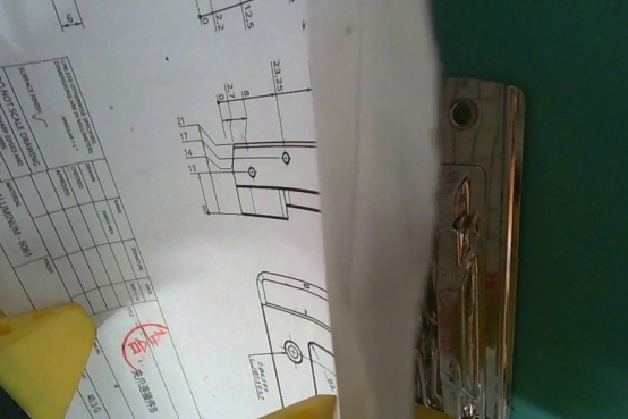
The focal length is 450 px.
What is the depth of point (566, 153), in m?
0.078
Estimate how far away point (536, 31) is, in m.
0.074
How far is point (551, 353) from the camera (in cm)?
9.2
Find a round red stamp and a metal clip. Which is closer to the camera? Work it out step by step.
Round red stamp: pixel (144, 336), depth ≈ 17.1 cm
Metal clip: pixel (467, 319), depth ≈ 9.7 cm
Depths: 9.7 < 17.1
Closer: metal clip
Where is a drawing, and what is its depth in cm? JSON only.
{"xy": [296, 370], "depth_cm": 14.4}
